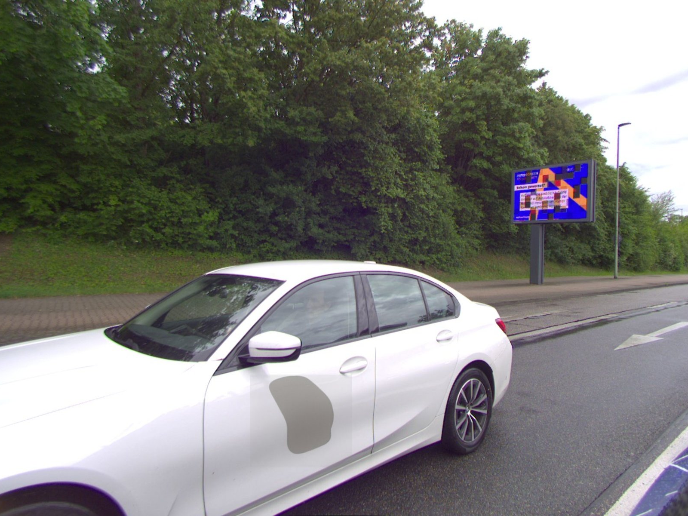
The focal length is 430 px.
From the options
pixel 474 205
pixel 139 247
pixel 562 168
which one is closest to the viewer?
pixel 139 247

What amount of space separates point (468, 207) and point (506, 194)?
685 cm

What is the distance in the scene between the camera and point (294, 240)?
59.8ft

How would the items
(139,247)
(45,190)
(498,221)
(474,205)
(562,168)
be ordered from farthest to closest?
(498,221) → (474,205) → (562,168) → (139,247) → (45,190)

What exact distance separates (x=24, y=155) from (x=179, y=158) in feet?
20.9

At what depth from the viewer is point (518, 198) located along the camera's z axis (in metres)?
22.3

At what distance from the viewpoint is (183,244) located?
53.3ft

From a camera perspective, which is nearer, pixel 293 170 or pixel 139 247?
pixel 139 247

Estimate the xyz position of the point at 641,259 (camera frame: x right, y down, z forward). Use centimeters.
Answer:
(2967, 11, 4289)

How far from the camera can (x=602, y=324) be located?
9.71 m

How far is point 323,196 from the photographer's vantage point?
726 inches

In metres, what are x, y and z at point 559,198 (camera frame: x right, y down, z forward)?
(10.38, -2.75, 20.67)

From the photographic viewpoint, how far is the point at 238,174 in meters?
16.9

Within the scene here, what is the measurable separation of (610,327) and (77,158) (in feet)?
58.3

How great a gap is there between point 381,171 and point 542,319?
915 cm

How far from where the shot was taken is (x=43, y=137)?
13715mm

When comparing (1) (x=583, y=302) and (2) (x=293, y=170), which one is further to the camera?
(2) (x=293, y=170)

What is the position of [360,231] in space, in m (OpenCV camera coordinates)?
(0.77, -1.21, 19.90)

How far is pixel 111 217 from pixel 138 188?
1.35 meters

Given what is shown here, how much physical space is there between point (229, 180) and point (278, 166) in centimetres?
338

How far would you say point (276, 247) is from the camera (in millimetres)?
17629

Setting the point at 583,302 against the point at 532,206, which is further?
the point at 532,206

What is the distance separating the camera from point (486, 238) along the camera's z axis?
28.2 meters
